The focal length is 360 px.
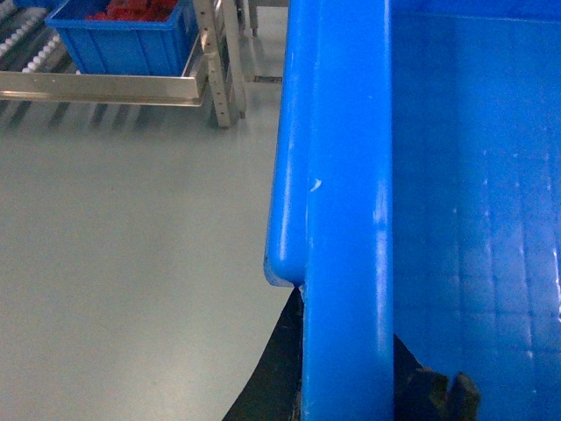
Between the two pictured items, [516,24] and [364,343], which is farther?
[516,24]

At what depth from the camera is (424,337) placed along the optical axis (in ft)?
0.687

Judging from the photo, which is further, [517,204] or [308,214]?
[517,204]

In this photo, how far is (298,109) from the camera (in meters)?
0.070

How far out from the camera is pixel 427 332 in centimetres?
21.0

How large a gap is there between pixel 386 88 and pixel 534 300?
8.26 inches

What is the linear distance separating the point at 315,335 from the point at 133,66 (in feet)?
3.996

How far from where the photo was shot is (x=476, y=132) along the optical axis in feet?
0.771

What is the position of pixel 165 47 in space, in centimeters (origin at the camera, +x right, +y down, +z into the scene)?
(-36.1, -50.0, 102.9)

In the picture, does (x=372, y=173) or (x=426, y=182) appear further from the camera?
(x=426, y=182)

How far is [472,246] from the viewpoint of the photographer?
220 millimetres

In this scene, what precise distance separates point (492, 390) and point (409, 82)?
0.674 ft

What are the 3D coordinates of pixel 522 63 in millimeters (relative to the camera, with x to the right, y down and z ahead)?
(165, -109, 248)

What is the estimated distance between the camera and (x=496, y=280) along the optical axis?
0.216 metres

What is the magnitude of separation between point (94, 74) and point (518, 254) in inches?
48.33

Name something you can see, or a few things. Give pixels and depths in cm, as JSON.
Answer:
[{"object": "blue box", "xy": [127, 39], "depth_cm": 100.9}]

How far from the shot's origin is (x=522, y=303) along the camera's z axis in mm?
213

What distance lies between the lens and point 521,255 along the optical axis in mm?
220
